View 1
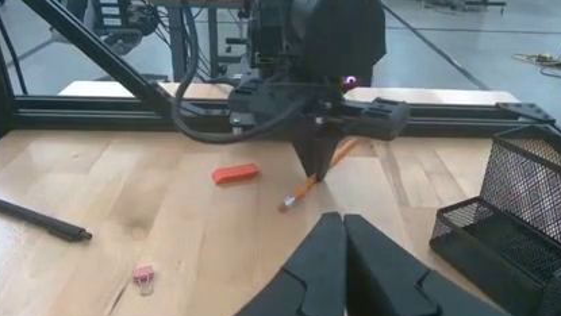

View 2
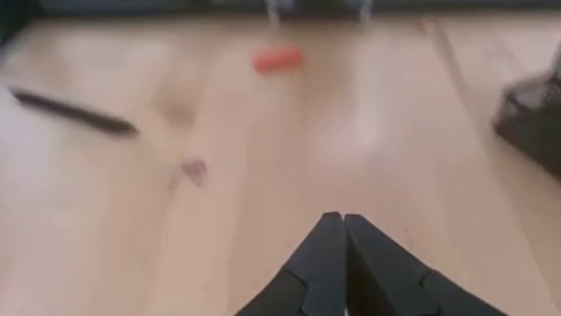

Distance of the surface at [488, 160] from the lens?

Approximately 33.1 cm.

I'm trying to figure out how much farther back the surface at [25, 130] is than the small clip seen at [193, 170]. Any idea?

By about 5.2 cm.

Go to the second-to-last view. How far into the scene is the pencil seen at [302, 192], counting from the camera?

The depth is 45.7 cm.

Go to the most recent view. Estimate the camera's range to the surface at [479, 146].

It's about 34.2 cm away.

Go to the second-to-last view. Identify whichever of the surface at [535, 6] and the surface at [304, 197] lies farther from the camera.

The surface at [535, 6] sits farther back.

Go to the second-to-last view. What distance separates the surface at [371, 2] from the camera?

It's 32.0 cm away.

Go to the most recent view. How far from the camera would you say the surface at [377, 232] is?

Roughly 8.8 cm from the viewpoint.

